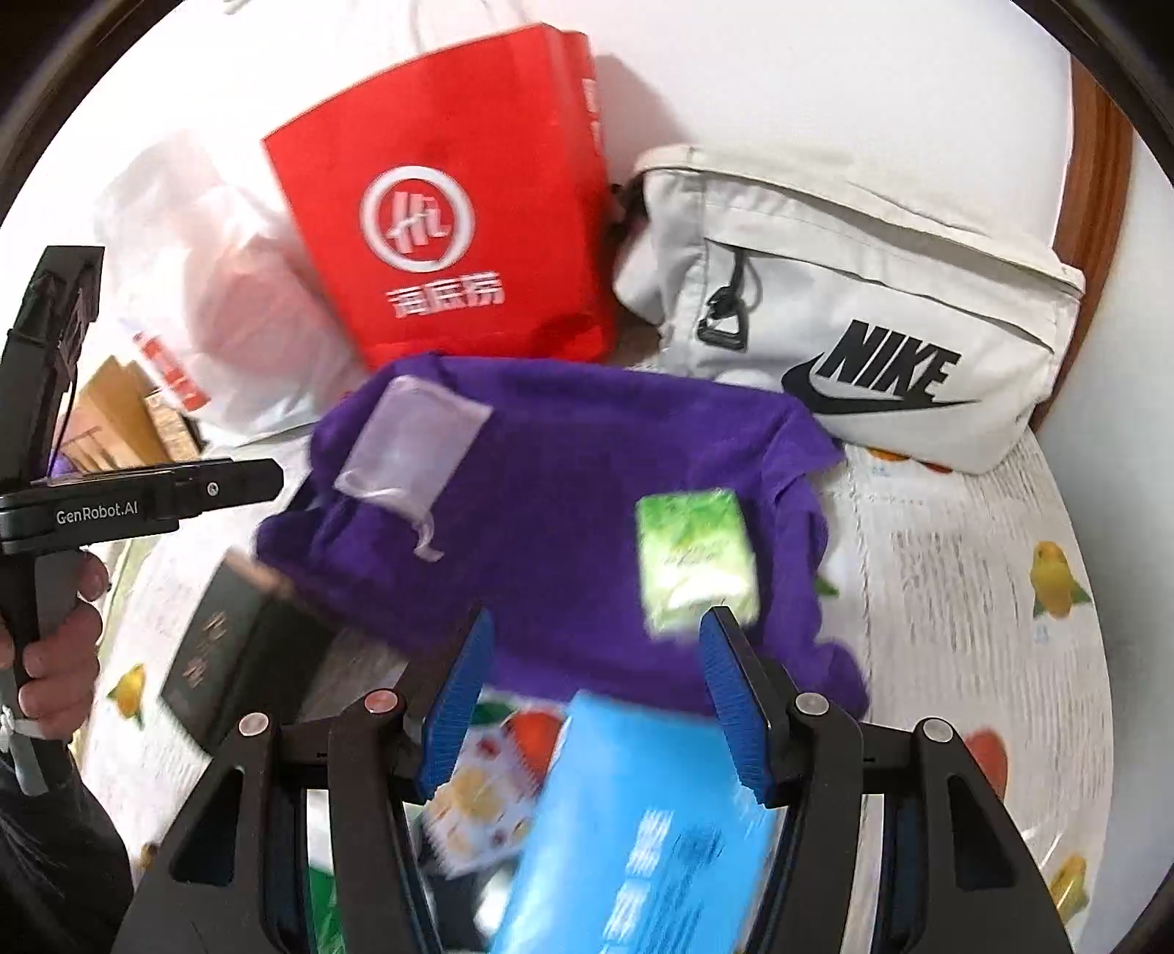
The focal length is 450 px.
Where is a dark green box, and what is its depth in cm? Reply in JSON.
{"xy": [221, 654], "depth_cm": 17.6}
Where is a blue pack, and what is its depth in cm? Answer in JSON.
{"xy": [646, 830], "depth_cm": 12.5}
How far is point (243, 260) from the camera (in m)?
0.264
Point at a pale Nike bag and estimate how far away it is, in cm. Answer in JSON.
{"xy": [866, 294], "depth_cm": 20.9}
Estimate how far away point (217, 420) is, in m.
0.319
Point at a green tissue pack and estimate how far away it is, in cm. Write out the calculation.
Position in the image: (694, 562)
Opposite edges: (639, 569), (755, 559)
Apparent size = √((755 − 639)² + (569 − 559)²) = 116 px
Real size ≈ 6.0 cm
Depth = focal length × real size / apparent size = 450 × 6.0 / 116 = 23.3 cm
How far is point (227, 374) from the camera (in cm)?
28.1
